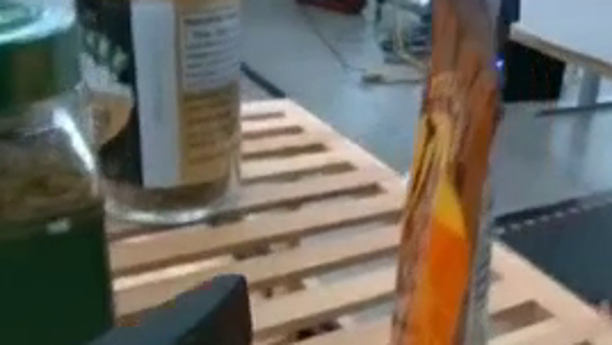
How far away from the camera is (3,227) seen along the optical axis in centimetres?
14.3

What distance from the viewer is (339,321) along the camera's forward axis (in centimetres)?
24.5

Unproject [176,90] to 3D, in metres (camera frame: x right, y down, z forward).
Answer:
(-0.045, -0.029, 0.278)

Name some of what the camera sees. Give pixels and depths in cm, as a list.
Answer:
- upright packet (444, 238): 12.9 cm

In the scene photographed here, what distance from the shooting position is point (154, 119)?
28.2cm

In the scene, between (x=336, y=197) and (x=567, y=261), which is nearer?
(x=336, y=197)

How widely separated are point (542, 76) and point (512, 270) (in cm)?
312.2

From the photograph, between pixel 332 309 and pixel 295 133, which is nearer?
pixel 332 309

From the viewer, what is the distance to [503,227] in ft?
7.086

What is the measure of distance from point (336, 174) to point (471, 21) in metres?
0.226

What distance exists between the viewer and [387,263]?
275mm

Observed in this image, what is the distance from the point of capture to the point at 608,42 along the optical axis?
3.279 feet

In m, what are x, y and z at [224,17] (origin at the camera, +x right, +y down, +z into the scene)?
(-0.028, -0.057, 0.281)

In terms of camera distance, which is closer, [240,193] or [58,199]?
[58,199]

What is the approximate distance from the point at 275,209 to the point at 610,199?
2276 mm

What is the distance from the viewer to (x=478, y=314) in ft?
0.430

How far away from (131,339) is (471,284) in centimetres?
6.4

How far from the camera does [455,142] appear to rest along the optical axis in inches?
5.06
